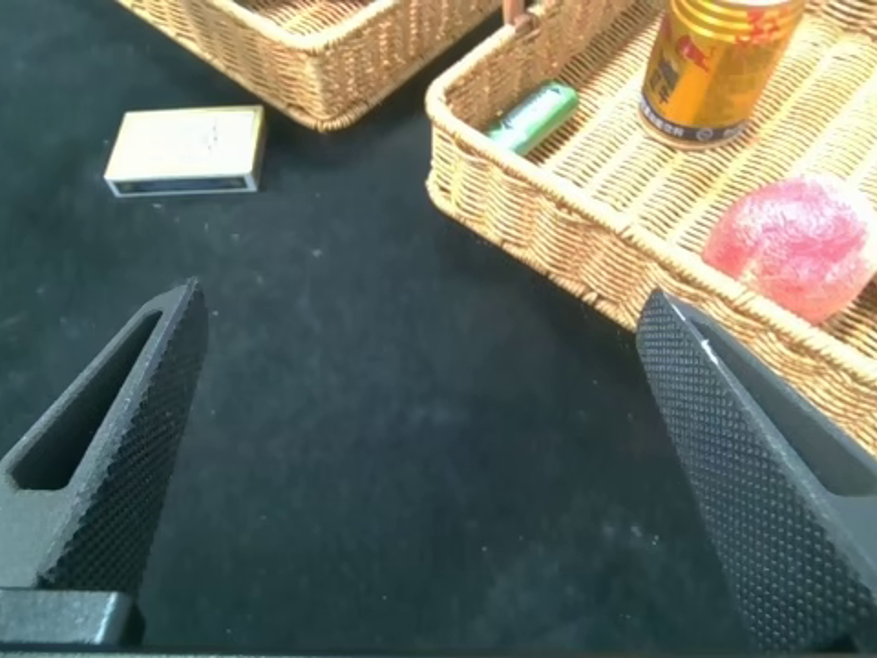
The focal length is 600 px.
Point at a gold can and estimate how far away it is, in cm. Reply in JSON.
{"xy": [720, 42], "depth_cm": 30.3}
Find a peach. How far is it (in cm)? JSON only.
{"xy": [793, 236], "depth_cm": 25.4}
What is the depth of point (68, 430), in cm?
8.8
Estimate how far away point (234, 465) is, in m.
0.294
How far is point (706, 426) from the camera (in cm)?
10.3
